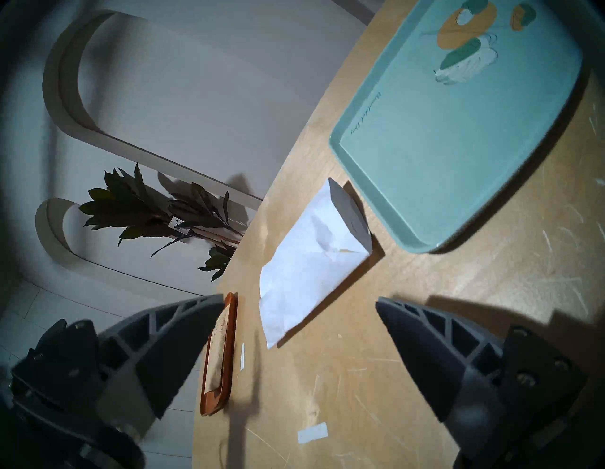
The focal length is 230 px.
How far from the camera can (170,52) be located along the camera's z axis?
3.696 ft

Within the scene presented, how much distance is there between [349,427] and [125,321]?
0.534 ft

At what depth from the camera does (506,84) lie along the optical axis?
0.369 ft

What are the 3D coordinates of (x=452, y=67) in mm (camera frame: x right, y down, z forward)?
(125, -134, 157)

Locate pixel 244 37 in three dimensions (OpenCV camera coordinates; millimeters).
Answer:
(-279, -997, 1034)

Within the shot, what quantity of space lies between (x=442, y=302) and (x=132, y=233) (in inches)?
62.04

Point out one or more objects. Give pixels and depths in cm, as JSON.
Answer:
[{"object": "mint tray", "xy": [442, 147], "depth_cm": 15.2}, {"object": "white envelope", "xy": [310, 265], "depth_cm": 20.4}]

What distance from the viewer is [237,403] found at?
32.1cm

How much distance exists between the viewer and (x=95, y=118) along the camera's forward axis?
1250mm

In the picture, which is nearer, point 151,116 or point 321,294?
point 321,294

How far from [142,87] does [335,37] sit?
3.837 feet

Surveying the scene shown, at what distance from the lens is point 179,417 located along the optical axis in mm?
1698

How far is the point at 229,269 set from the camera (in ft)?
2.143

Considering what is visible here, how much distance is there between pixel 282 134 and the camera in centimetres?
151.4

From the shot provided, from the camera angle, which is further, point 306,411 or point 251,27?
point 251,27

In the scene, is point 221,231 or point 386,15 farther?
point 221,231

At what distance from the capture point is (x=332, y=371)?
18.0 cm

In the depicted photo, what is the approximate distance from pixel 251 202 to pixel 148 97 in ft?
3.111
